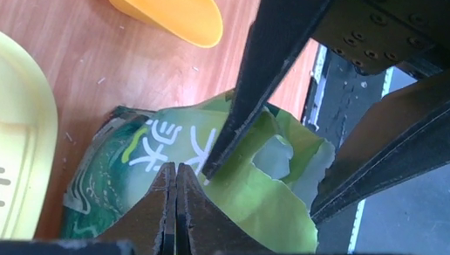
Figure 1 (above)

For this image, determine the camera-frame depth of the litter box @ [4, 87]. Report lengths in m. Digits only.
0.21
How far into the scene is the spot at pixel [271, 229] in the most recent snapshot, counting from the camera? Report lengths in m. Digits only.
0.15
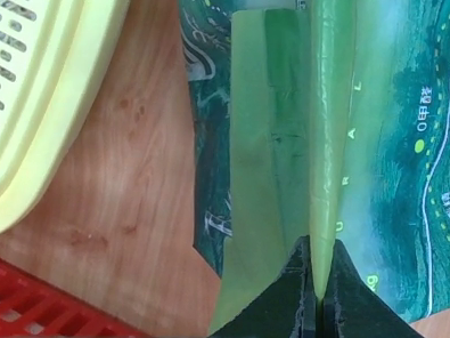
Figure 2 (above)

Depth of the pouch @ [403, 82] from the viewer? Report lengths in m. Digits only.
0.15
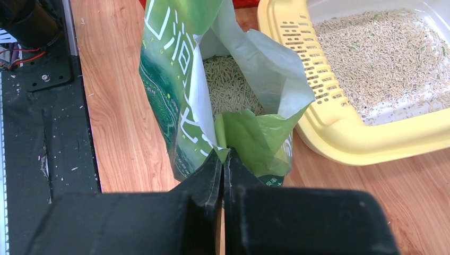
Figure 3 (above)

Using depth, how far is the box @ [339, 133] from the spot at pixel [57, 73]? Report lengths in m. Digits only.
0.42
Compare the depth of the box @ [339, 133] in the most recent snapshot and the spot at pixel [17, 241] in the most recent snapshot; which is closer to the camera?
box @ [339, 133] in the most recent snapshot
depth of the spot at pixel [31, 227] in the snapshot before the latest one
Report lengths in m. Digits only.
0.34
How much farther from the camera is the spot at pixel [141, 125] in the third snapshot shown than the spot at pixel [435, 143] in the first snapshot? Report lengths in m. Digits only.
0.22
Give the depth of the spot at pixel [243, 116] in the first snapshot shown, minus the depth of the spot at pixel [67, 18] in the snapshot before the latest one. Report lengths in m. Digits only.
-0.08
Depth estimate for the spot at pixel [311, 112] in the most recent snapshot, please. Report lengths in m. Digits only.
0.26
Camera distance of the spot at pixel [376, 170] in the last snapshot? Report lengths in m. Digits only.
0.33
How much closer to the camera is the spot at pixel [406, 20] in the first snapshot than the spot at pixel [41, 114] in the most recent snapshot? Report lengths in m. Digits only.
0.21
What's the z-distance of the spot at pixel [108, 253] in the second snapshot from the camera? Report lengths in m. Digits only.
0.34
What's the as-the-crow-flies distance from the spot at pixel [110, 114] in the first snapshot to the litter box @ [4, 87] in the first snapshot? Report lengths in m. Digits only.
0.13
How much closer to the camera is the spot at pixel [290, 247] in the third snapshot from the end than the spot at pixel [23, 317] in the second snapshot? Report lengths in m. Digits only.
0.15
